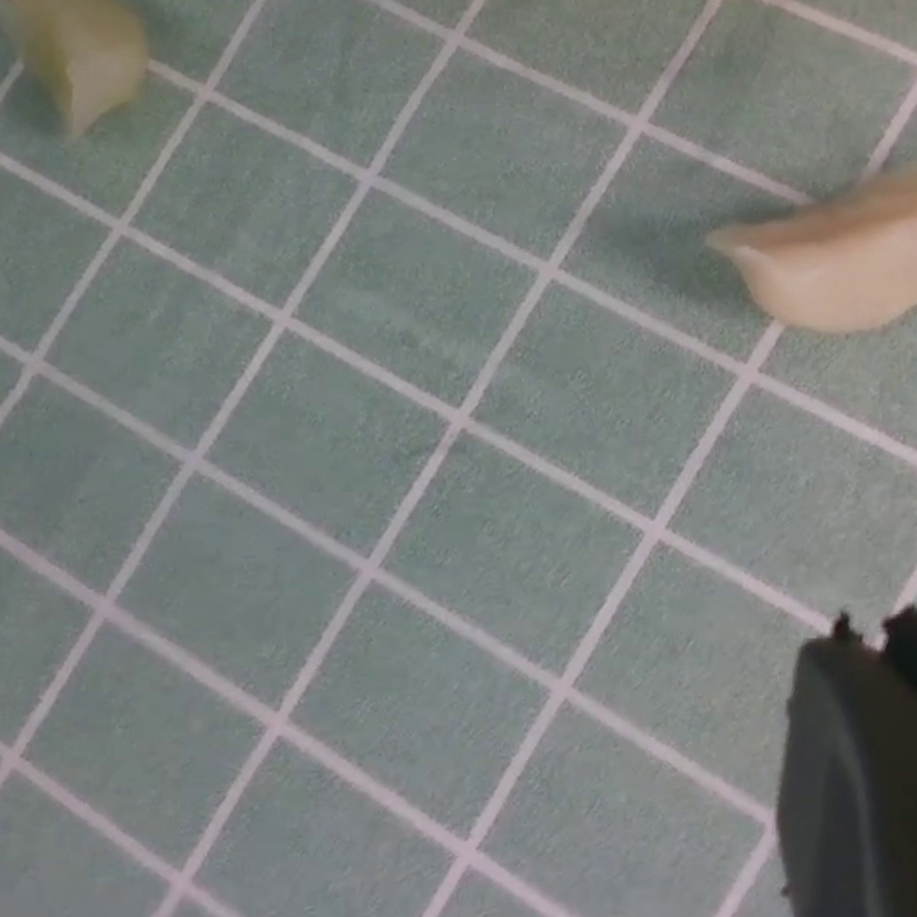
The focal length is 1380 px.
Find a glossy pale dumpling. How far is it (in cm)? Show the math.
Pixel: (843, 265)
Opposite edges: (848, 193), (891, 320)
Size in pixels = sqrt((891 - 848)^2 + (320 - 193)^2) = 134 px
Physical size: about 2.8 cm
Distance = focal length * physical size / size in pixels = 1380 * 2.8 / 134 = 28.8 cm
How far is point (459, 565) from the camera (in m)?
0.300
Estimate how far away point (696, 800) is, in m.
0.279
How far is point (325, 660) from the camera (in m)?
0.302
